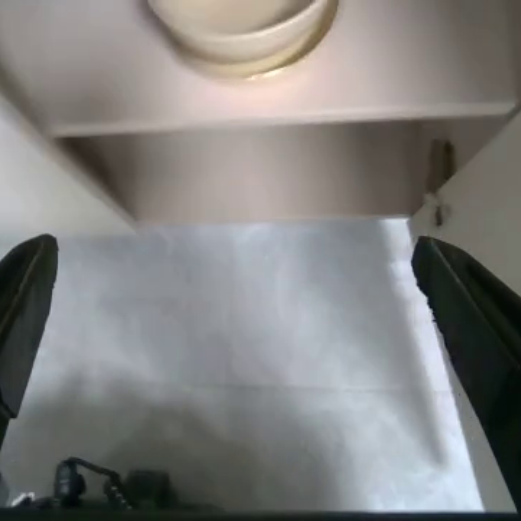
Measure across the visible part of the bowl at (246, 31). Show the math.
Physical size ≈ 11.4 cm
Edges: (170, 31), (317, 31)
Apparent size = 317 - 170 = 147 px
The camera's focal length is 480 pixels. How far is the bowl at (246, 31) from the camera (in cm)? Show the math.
Depth = focal length * physical size / apparent size = 480 * 11.4 / 147 = 37.2 cm
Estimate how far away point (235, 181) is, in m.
0.662
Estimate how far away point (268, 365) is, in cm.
74.1
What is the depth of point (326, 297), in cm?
74.3
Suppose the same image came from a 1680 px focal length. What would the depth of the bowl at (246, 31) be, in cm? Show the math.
Depth = focal length * physical size / apparent size = 1680 * 11.4 / 147 = 130.3 cm
